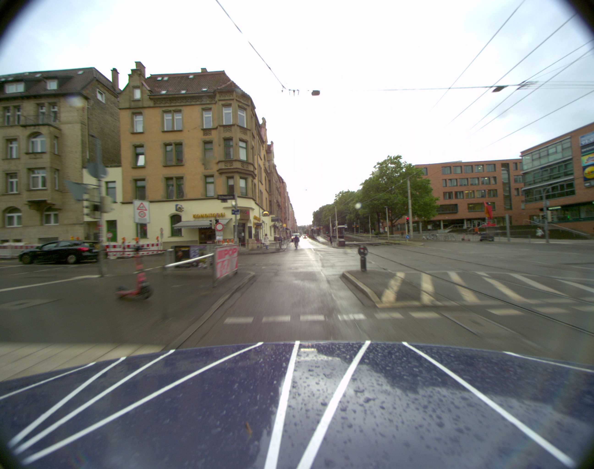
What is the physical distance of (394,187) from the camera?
4104cm

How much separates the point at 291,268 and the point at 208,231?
43.0ft

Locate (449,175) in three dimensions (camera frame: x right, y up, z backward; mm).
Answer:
(38352, 15506, -53000)

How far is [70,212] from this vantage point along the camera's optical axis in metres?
20.6

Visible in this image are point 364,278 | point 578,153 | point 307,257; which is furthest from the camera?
point 578,153

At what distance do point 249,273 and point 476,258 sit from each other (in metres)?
13.7

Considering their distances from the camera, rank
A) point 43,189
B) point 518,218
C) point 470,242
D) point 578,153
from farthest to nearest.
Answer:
point 518,218, point 578,153, point 470,242, point 43,189

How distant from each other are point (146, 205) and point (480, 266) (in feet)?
79.9

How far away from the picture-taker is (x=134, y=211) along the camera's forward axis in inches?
701

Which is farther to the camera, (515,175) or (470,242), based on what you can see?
(515,175)

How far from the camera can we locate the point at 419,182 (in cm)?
4555

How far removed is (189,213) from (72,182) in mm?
12206

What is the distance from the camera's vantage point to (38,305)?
5.03m

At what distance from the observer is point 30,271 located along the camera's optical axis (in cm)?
1029

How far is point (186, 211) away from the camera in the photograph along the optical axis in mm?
20384

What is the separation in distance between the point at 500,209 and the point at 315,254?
2337 inches

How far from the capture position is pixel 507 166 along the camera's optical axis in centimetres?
5319

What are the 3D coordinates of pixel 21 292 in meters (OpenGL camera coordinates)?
(-8.00, -1.61, -6.04)

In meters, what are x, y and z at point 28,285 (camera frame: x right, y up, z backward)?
(-9.21, -1.65, -7.13)

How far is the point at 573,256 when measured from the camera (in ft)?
41.0

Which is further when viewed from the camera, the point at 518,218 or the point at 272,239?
the point at 518,218

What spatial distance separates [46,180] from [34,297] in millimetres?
25367

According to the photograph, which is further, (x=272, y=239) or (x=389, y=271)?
(x=272, y=239)
